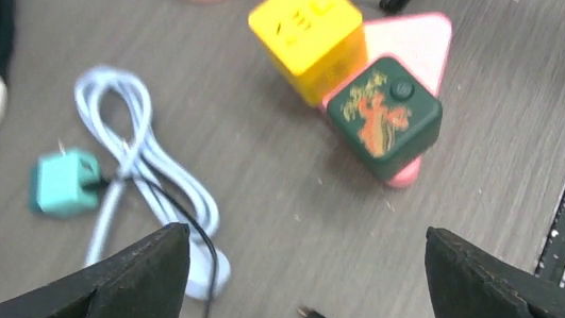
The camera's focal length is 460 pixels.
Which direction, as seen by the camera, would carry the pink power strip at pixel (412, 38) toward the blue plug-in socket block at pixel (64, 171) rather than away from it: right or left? left
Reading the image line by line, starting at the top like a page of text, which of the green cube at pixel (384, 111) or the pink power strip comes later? the green cube
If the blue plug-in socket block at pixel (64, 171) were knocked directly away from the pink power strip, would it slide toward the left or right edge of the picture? left
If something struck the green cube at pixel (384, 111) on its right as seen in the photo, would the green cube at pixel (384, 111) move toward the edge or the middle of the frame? the middle
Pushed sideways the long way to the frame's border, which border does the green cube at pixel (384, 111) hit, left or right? left
